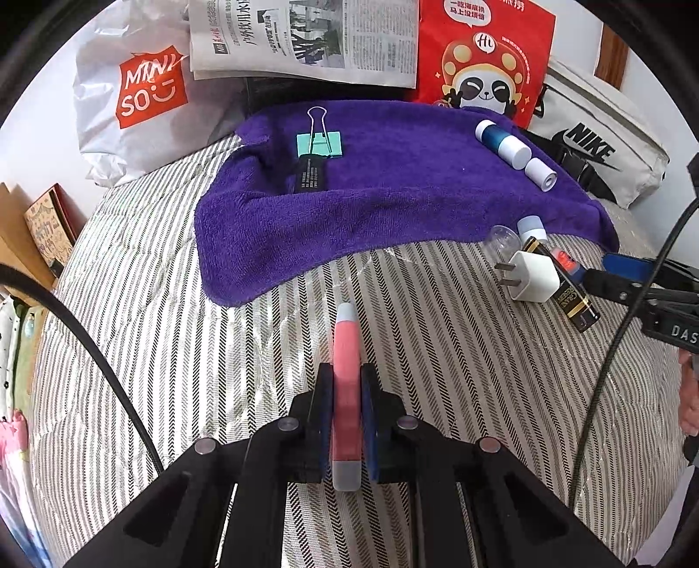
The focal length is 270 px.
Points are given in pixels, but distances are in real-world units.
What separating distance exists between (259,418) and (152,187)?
28.1 cm

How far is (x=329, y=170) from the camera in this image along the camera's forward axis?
0.21 metres

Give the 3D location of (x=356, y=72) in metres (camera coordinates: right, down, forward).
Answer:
(0.013, -0.267, 0.226)

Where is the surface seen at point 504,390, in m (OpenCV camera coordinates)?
(0.086, 0.047, 0.121)

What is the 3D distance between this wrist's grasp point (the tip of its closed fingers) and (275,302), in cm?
5.6

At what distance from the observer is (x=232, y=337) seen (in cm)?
13.7

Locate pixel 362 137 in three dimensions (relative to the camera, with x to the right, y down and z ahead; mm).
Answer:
(20, -182, 254)

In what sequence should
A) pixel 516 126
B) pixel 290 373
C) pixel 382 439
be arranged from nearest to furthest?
pixel 382 439, pixel 290 373, pixel 516 126

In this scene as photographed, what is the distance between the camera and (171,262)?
16.8 cm

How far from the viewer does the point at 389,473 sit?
65 millimetres

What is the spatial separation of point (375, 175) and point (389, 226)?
0.08 m

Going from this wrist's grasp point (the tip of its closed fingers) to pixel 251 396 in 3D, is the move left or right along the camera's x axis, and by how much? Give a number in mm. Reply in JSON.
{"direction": "left", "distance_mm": 45}

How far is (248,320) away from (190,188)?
6.92 inches

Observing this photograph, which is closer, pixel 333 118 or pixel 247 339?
pixel 247 339

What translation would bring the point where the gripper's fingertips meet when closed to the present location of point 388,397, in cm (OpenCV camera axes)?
(1.6, 0.0, -3.7)

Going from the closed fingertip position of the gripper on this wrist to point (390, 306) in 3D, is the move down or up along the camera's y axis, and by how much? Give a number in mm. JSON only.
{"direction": "up", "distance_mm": 33}

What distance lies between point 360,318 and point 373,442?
0.260ft

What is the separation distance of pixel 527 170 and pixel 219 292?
33.1cm

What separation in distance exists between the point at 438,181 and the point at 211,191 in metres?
0.18

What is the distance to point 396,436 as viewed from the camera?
7.4cm

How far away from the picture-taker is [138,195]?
22.0 cm

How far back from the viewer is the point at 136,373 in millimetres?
121

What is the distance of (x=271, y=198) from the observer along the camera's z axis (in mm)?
139

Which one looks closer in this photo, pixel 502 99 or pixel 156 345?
pixel 156 345

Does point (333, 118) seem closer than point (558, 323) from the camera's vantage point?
No

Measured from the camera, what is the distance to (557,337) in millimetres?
137

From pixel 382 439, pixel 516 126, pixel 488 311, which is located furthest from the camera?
pixel 516 126
